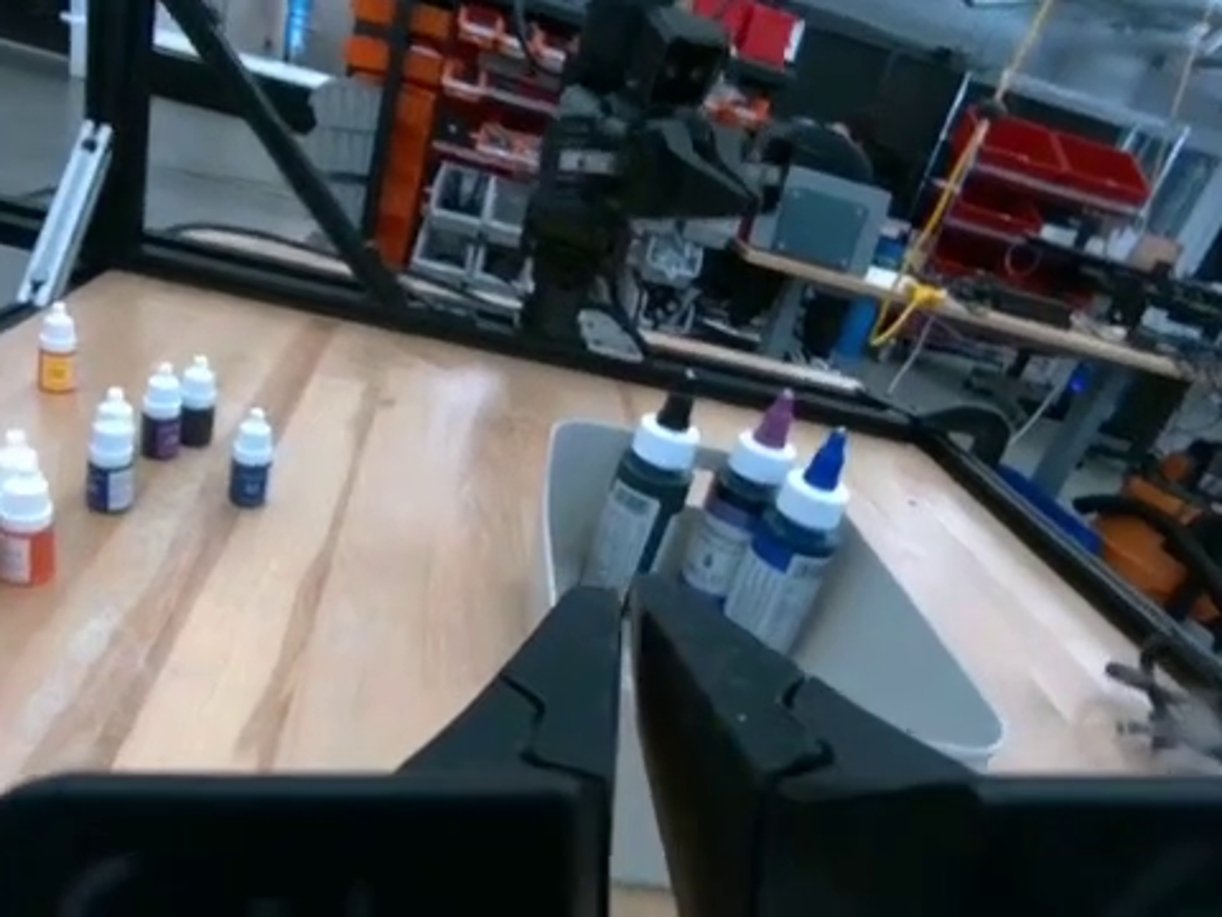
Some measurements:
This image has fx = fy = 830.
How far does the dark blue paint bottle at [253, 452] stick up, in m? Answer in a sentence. It's 0.040 m tall.
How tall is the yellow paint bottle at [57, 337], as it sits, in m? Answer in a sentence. It's 0.040 m tall.
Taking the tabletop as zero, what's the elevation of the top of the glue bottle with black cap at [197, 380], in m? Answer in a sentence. It reaches 0.042 m.
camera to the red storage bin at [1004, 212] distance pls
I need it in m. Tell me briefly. 4.129 m from the camera.
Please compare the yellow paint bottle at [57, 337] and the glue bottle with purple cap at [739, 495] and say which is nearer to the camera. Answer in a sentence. That's the glue bottle with purple cap.
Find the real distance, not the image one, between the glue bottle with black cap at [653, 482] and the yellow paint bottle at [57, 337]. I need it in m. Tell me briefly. Just about 0.331 m.
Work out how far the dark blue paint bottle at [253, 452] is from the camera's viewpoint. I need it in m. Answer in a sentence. Its depth is about 0.394 m.
